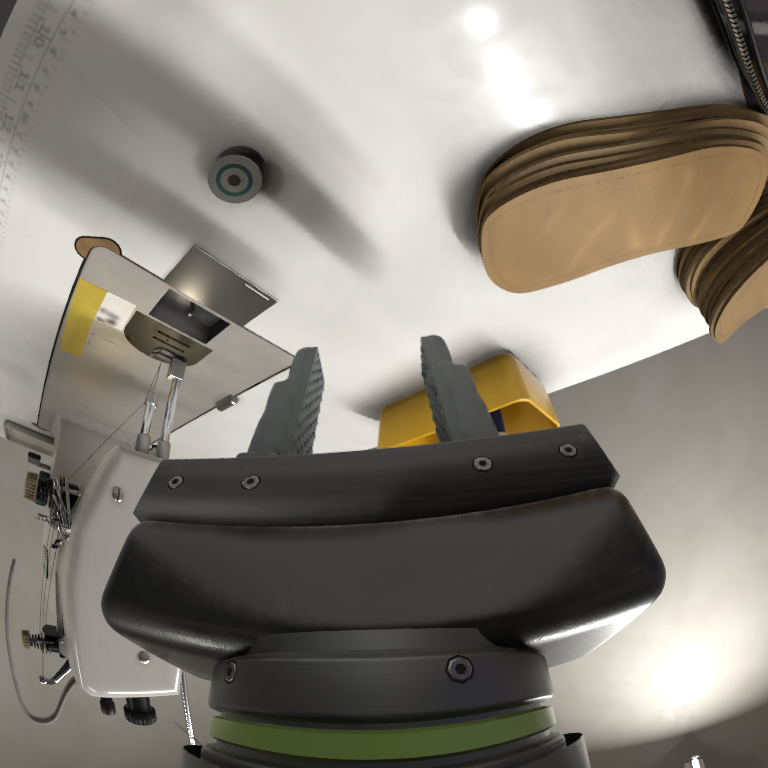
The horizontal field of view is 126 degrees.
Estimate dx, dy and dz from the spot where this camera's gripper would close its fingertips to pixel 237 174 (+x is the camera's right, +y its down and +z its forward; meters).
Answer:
(-0.056, -0.078, -0.042)

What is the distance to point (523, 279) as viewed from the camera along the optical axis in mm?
172

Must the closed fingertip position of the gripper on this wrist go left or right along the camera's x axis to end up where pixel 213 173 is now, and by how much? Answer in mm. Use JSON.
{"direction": "left", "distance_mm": 67}

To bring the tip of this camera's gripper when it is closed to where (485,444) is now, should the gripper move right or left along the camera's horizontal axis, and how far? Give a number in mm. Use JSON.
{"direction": "right", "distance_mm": 29}

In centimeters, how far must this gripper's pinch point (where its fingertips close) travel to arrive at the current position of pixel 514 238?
9.0

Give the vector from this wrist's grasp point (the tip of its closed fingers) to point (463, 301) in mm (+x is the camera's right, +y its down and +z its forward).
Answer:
(59, -44, 61)

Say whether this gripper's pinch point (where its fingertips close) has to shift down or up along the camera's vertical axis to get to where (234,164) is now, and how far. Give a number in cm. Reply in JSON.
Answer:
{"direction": "up", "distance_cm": 8.0}

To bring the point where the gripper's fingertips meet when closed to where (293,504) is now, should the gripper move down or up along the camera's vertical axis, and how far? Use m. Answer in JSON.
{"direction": "down", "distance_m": 0.035}

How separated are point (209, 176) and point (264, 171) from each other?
25 millimetres

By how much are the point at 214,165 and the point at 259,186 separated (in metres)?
0.023

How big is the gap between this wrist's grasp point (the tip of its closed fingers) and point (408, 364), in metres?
0.130

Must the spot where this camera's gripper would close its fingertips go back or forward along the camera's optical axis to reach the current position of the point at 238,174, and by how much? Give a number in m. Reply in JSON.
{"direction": "back", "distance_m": 0.042}

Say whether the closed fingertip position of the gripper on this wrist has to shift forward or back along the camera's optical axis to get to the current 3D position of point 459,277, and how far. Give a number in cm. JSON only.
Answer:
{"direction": "forward", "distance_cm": 4.1}

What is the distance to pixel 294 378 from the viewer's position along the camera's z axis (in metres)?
0.133

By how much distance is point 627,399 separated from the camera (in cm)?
135.4

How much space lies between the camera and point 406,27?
8.0 centimetres

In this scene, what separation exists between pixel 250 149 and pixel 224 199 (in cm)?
2.6

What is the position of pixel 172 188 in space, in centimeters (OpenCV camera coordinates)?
(-10.2, -9.5, 12.9)

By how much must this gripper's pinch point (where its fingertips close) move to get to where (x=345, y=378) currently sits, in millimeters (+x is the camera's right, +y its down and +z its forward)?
(-28, 7, 141)

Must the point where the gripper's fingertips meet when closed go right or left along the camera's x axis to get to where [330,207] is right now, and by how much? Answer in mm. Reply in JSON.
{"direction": "left", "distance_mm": 20}
